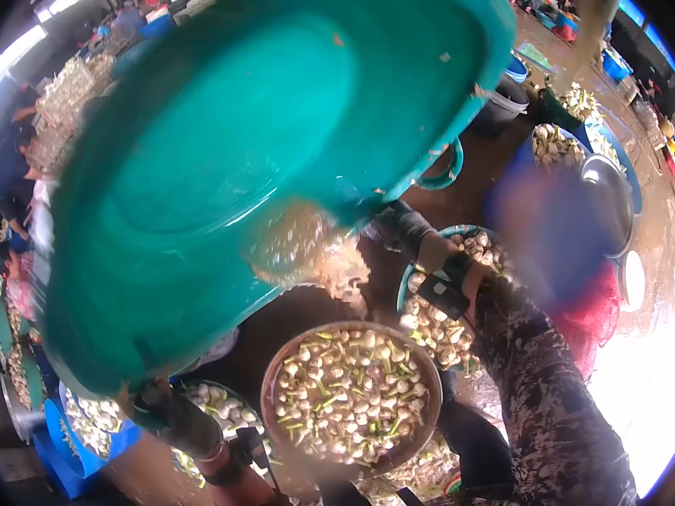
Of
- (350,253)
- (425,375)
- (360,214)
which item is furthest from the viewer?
(425,375)

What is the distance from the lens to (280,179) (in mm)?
459

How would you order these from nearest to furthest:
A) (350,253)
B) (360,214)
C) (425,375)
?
1. (360,214)
2. (350,253)
3. (425,375)

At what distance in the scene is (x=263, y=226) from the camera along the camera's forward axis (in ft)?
1.606

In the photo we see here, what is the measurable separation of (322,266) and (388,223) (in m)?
0.190

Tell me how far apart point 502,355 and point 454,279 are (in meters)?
0.125

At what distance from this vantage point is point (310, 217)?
514 mm

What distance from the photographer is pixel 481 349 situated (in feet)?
0.916

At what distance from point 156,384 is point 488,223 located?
1.237 metres

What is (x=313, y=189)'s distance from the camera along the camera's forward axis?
487 mm

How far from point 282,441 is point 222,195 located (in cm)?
89.1

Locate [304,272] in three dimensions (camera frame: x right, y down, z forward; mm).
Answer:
(-67, 40, 534)

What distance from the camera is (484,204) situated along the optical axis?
107.4 cm

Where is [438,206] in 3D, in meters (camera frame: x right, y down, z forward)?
(0.469, -0.218, 1.133)

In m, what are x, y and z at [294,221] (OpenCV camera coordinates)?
(-0.085, -0.063, 0.506)

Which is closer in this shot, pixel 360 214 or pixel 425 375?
pixel 360 214

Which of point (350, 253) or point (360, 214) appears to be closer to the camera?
point (360, 214)

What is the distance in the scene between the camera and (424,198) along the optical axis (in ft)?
3.695

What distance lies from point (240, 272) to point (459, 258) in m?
0.377

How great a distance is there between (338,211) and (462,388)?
3.097ft

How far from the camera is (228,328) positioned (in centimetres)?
43.4

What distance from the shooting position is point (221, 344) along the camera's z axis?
2.644 feet
